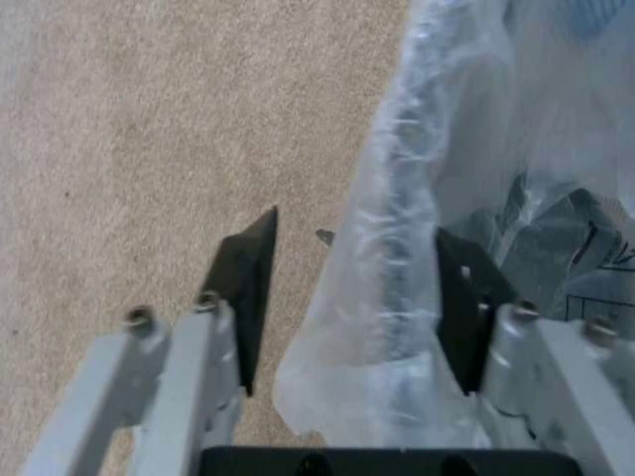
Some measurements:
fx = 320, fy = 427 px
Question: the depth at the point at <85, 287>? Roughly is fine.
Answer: 15 inches

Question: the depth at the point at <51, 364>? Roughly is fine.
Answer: 15 inches

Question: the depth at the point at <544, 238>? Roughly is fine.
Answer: 11 inches

